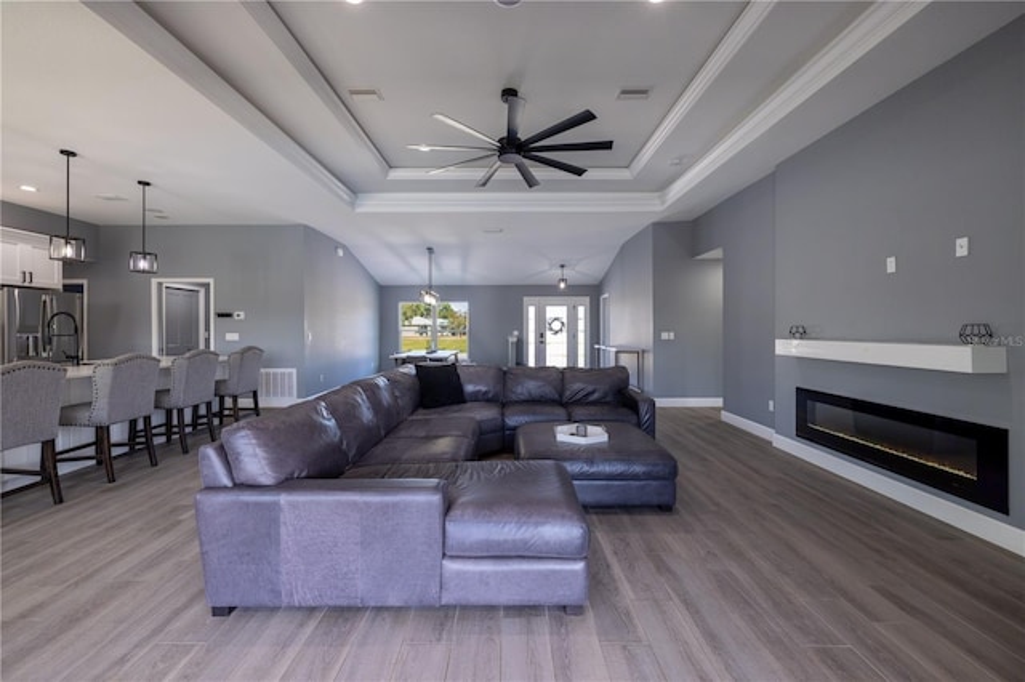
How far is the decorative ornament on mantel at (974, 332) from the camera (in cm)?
260.8
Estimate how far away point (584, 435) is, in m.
3.199
